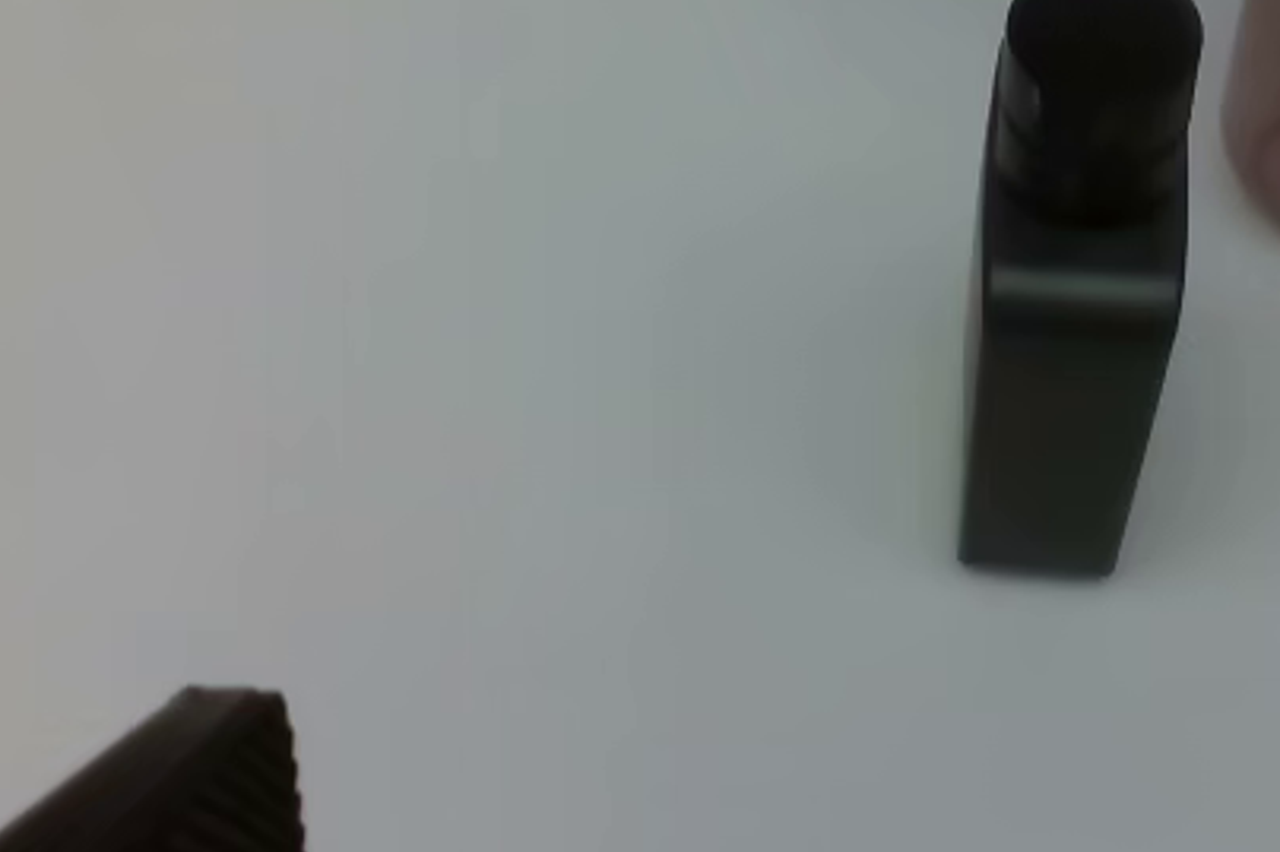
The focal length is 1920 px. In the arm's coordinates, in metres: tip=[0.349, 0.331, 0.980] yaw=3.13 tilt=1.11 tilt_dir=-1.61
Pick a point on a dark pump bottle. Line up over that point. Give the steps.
Dark pump bottle: at (1081, 178)
Where the gripper would land: below the image
Error right in the image: about 0.039 m
Error up in the image: about 0.151 m
Image right, in the arm's axes = (cos(yaw), sin(yaw)) = (cos(3.13), sin(3.13)) = (-1.000, 0.012)
Image up, in the arm's axes = (-sin(yaw), cos(yaw)) = (-0.012, -1.000)
Move = error right * image right + error up * image up = 0.039 * (-1.000, 0.012) + 0.151 * (-0.012, -1.000) = (-0.041, -0.151) m
New position = tip + move = (0.349, 0.331) + (-0.041, -0.151) = (0.308, 0.180) m
Length of the move = sqrt((-0.041)^2 + (-0.151)^2) = 0.156 m
Already lined up (within 0.02 m)? 0.156 >= 0.02, so no
